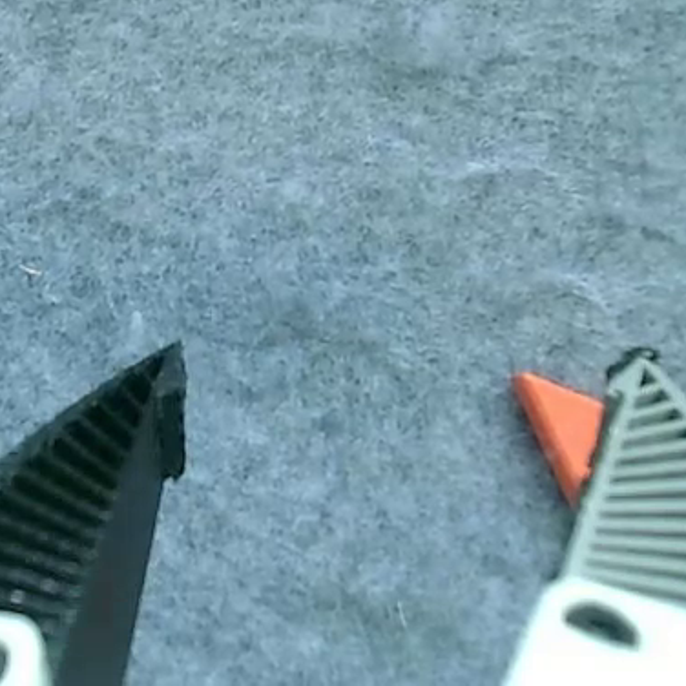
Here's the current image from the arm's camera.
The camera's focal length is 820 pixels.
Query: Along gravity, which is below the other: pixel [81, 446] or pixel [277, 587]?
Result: Pixel [277, 587] is lower.
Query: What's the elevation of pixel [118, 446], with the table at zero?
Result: Its height is 2.4 in.
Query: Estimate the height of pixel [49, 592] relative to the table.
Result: It's 3.1 in up.
